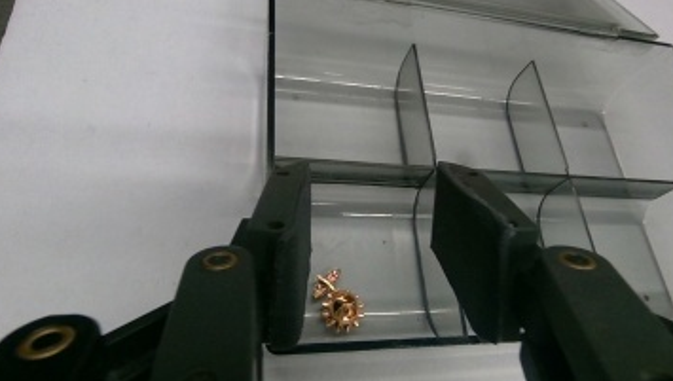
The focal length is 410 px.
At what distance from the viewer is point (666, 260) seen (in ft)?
0.593

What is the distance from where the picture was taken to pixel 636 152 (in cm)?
19.6

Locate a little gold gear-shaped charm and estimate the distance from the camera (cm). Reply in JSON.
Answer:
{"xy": [340, 308], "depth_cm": 14.5}

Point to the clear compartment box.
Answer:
(609, 167)

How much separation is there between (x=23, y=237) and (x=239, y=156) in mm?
76

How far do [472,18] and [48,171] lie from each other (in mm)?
169

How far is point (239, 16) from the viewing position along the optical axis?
0.634 ft

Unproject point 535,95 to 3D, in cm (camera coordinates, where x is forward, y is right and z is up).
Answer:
(18.2, 8.9, 4.2)

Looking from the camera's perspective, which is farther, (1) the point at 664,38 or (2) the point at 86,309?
(1) the point at 664,38

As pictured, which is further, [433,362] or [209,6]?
[209,6]

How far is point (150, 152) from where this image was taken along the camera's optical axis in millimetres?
156

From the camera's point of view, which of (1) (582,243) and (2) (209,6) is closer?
(1) (582,243)

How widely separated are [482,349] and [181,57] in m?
0.169

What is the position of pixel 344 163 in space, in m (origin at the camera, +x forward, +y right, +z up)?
(0.143, 0.003, 0.009)

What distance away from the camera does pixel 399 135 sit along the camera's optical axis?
182 mm

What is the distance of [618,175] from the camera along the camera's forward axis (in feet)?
0.663

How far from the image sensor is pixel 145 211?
0.481ft

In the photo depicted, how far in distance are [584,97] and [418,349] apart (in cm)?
16.0

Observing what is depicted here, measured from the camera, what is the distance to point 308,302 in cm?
14.7
